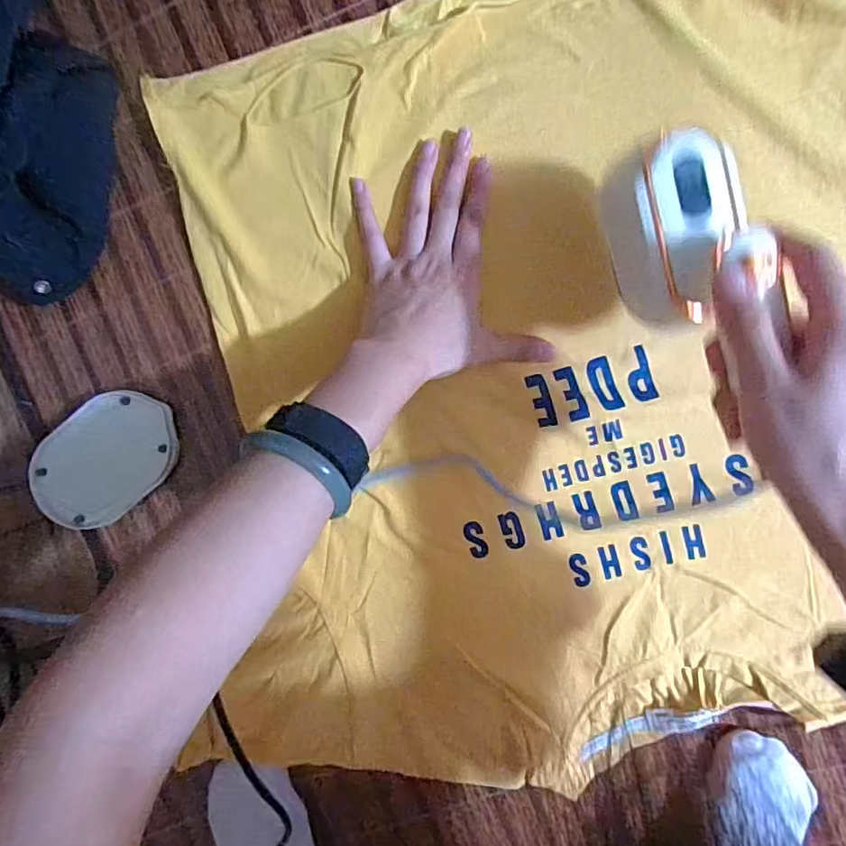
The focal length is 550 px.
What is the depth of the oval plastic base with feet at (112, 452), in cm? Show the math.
Edges: (41, 512), (168, 404)
Physical span ≈ 13.7 cm
Span in pixels = sqrt((168 - 41)^2 + (512 - 404)^2) = 167 px
Depth = focal length * physical span / span in pixels = 550 * 13.7 / 167 = 45.1 cm
